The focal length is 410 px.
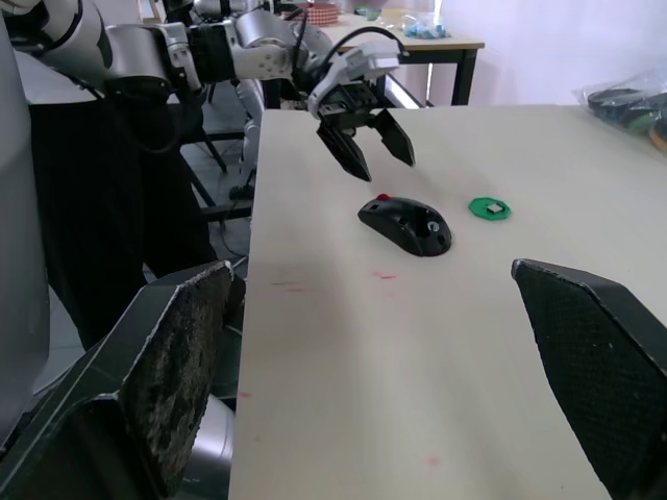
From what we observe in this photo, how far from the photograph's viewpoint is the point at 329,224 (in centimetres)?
45.2

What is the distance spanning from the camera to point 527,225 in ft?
1.468

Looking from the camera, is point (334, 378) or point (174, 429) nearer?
point (174, 429)

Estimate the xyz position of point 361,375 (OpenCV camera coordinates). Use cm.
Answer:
(2.2, 9.0, 28.9)

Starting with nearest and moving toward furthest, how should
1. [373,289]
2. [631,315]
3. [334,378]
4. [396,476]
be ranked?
[631,315] → [396,476] → [334,378] → [373,289]

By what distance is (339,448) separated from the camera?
0.812 ft

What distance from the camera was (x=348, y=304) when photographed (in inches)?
13.73

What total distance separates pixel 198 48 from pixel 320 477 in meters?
0.405

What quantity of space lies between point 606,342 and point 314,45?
1.448 ft

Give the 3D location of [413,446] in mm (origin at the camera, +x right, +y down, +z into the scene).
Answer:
(51, 120, 245)

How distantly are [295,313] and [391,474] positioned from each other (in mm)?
148

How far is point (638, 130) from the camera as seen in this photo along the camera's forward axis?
660mm

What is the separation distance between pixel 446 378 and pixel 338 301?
0.370 ft

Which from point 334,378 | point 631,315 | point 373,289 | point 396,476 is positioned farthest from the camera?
point 373,289

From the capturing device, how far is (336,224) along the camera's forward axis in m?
0.451

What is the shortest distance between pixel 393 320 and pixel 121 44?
0.348 meters

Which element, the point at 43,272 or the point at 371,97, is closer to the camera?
the point at 43,272

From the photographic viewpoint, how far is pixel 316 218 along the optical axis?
18.19 inches

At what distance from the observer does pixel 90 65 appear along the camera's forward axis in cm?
34.7

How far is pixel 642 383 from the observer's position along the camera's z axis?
0.199 ft

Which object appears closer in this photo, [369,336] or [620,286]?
[620,286]

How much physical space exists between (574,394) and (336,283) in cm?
29.7

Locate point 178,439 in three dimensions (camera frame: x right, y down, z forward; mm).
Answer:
(-27, 33, 70)
